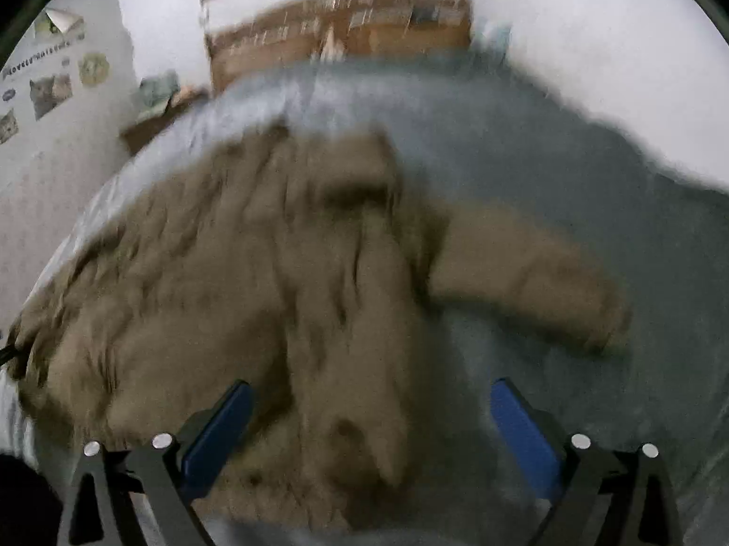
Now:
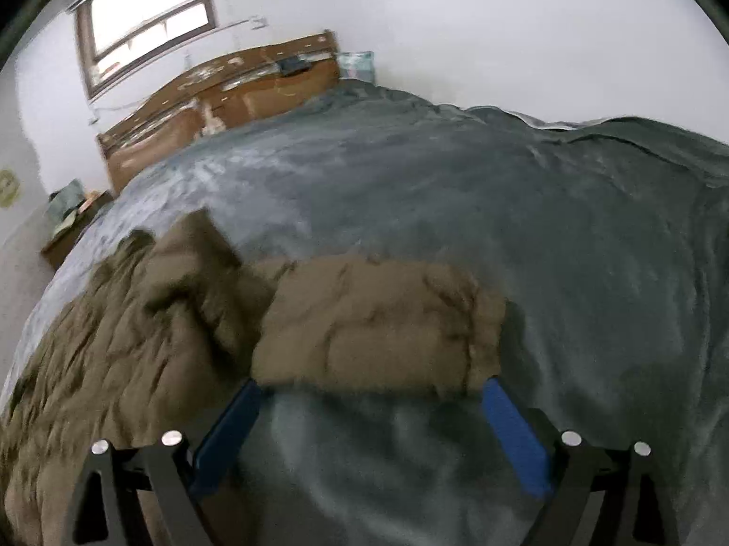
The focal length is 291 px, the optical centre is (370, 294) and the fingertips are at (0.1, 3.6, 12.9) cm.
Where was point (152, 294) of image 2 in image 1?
[339, 182]
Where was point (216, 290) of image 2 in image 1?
[398, 201]
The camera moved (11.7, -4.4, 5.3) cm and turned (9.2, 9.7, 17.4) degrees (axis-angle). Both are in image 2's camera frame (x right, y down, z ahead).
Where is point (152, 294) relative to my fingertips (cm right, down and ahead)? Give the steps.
Same point in image 1: (339, 182)
Lens distortion: too large to triangulate
Estimated depth: about 23.6 cm
Right of the camera: about -22.4 cm
Down from the camera: about 0.0 cm
Offset = (right, down, depth) - fingertips = (-22.4, 0.0, 23.6) - (0.1, 3.6, 12.9) = (-22.5, -3.6, 10.7) cm
Would the fingertips close on that exact spot? no
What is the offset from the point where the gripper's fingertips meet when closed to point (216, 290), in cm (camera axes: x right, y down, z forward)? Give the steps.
Same point in image 1: (398, 201)
Lens distortion: too large to triangulate
Estimated depth: about 25.1 cm
Right of the camera: about -14.8 cm
Down from the camera: about -0.3 cm
Offset = (right, down, depth) - fingertips = (-14.8, -0.3, 25.1) - (0.1, 3.6, 12.9) = (-14.9, -3.9, 12.2) cm
Would the fingertips close on that exact spot? no
